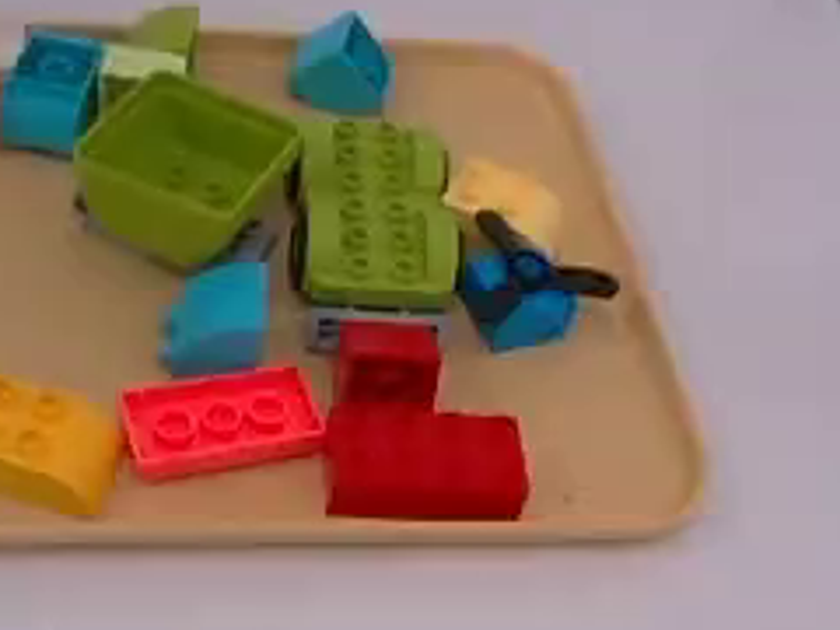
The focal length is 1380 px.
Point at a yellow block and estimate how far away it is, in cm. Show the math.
Location: (19, 439)
Opposite edges: (3, 496), (33, 384)
Apparent size = √((33 - 3)² + (496 - 384)²) = 116 px
True size ≈ 3.7 cm
Distance from the camera = focal length · true size / apparent size = 1380 · 3.7 / 116 = 44.0 cm
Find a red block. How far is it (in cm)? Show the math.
Location: (400, 463)
Opposite edges: (330, 459), (526, 467)
Apparent size = √((526 - 330)² + (467 - 459)²) = 196 px
True size ≈ 6.4 cm
Distance from the camera = focal length · true size / apparent size = 1380 · 6.4 / 196 = 45.1 cm
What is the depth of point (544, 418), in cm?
48.9
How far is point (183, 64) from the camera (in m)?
0.544
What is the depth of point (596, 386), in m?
0.502
